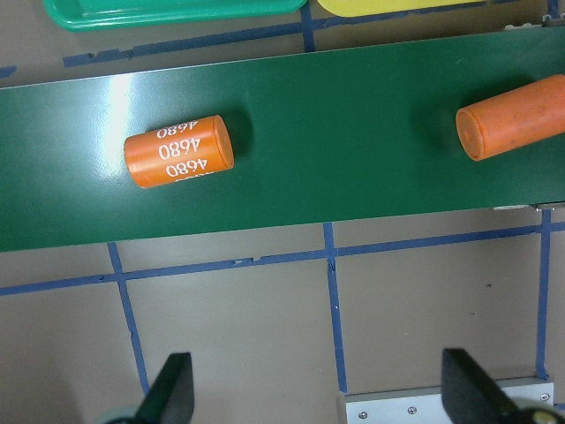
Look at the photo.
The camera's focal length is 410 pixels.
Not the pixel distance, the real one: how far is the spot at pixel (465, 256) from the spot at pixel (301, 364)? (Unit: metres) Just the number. 0.231
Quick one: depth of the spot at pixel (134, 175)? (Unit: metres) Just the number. 0.341
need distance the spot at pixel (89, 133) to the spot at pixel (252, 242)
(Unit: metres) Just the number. 0.197
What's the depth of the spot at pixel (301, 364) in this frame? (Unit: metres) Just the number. 0.502
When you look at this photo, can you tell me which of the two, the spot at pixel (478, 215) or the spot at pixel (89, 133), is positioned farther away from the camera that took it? spot at pixel (478, 215)
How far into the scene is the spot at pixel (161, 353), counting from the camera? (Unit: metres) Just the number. 0.504
